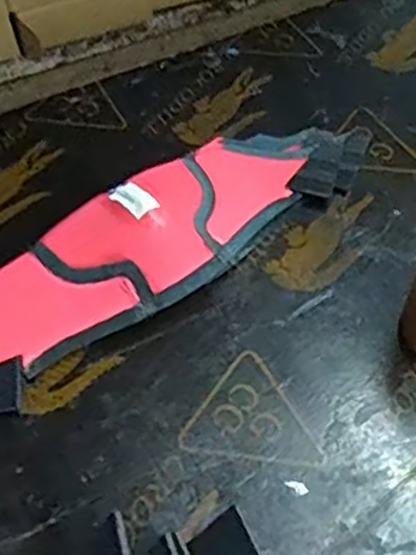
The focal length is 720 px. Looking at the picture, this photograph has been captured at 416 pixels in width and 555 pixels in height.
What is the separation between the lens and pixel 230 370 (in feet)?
1.576

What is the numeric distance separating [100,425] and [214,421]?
71 mm

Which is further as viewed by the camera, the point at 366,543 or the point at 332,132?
the point at 332,132

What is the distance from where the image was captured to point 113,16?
111.3 centimetres

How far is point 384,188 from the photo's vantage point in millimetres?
565

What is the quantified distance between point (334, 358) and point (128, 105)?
300 millimetres

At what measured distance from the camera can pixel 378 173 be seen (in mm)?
573

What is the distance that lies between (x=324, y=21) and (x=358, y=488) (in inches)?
17.67

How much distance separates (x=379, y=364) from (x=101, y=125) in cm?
31.5

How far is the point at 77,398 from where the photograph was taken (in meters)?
0.478

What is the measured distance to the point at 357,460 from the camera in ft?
1.450

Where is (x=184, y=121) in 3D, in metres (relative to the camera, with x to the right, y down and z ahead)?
(-0.020, -0.135, 0.621)

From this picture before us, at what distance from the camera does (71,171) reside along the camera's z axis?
0.585 meters

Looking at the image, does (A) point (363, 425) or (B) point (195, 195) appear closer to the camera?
(A) point (363, 425)

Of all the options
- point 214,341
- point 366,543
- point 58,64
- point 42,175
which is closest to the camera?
point 366,543

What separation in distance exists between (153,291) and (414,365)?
179 millimetres

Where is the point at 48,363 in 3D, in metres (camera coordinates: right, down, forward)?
(-0.103, 0.055, 0.486)

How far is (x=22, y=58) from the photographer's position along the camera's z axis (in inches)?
43.29

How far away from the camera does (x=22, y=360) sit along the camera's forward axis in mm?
483

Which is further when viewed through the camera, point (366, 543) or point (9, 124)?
point (9, 124)

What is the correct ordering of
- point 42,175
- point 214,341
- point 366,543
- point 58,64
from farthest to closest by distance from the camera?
1. point 58,64
2. point 42,175
3. point 214,341
4. point 366,543

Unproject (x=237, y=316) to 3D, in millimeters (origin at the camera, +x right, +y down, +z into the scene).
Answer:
(21, 27, 505)

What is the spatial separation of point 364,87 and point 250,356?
0.962ft
